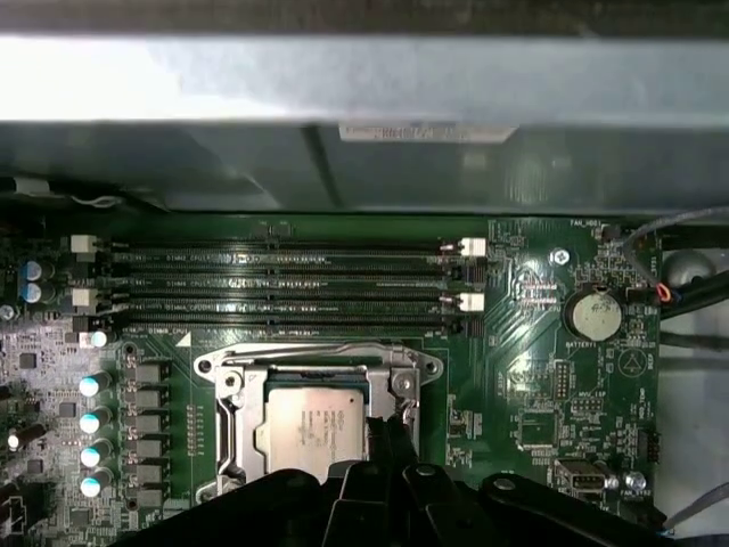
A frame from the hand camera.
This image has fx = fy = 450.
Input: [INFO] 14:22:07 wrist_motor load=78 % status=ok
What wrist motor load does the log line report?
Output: The log line reports a wrist motor load of 78 %.
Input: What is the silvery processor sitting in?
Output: The silvery processor is sitting in a metal-framed socket on the green circuit board.
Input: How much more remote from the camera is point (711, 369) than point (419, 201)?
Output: It's 5.0 cm farther away.
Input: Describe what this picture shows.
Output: A dark gripper reaches over a green computer motherboard with a processor in its socket, empty memory slots and a round coin battery, inside a metal case.
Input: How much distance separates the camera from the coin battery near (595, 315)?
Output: I'd say 18.1 cm.
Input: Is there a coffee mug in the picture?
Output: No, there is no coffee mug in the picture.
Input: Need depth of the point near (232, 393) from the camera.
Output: Close to 18.3 cm.
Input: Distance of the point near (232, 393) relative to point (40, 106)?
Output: Roughly 16.0 cm in a straight line.
